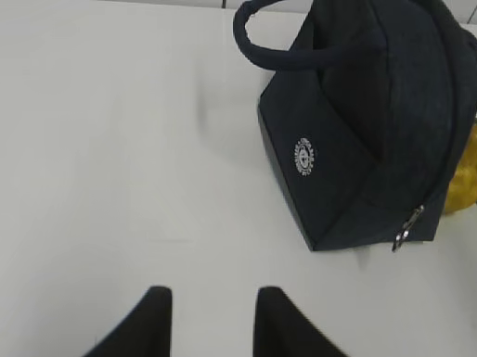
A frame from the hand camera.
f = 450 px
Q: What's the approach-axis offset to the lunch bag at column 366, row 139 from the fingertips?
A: About 223 mm.
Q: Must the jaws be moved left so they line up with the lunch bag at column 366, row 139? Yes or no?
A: no
